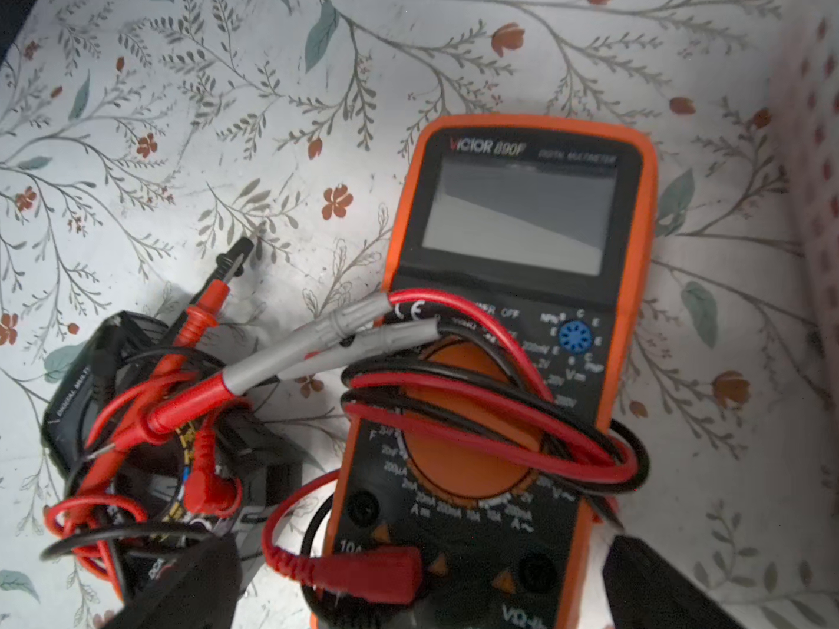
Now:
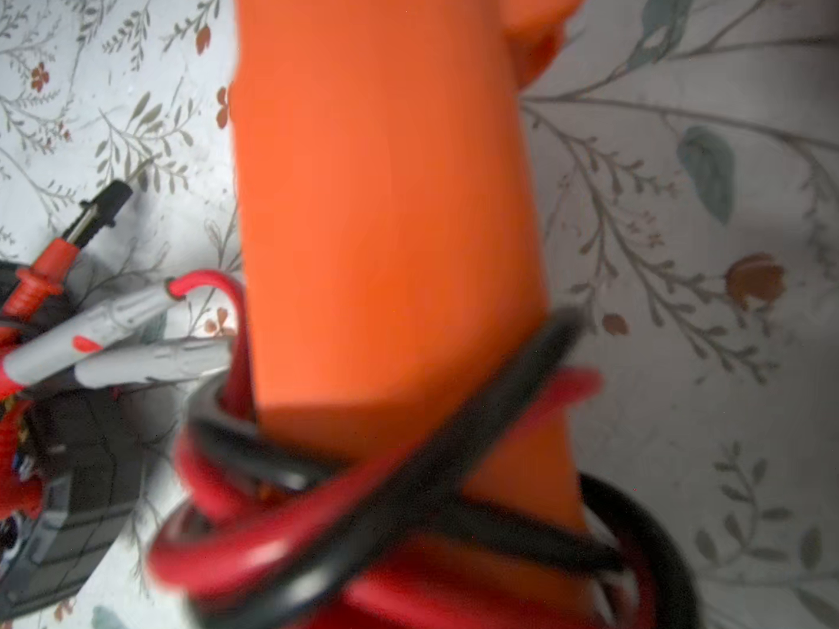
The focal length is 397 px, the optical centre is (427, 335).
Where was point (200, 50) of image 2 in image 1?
[311, 156]
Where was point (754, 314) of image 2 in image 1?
[731, 411]
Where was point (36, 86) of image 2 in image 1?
[142, 152]
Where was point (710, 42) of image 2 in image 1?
[701, 229]
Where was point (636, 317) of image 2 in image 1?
[653, 405]
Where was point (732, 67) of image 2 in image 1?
[715, 248]
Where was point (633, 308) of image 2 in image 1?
[650, 399]
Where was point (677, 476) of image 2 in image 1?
[681, 522]
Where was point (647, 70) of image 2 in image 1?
[661, 240]
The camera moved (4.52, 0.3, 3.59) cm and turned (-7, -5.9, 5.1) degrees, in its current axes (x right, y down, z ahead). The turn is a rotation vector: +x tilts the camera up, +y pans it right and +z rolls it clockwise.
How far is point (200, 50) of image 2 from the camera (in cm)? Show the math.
In image 1: (311, 156)
Lens distortion: small, but non-square pixels can throw off triangulation
Depth ≈ 16.2 cm
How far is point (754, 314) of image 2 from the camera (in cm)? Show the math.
In image 1: (731, 411)
Lens distortion: small
Without the rotation = (731, 411) rotated by (7, 5.9, -5.1) degrees = (801, 335)
Shift in x = 801 − 754 = 47 px
Pixels from centre = 801 − 427 = 374 px
Depth = (focal length × move right − pixels from centre × move ahead) ÷ shift = (397 × 4.52 − 374 × 3.59) ÷ 47 = (1794.44 − 1342.66) ÷ 47 = 451.78 ÷ 47 = 9.6 cm
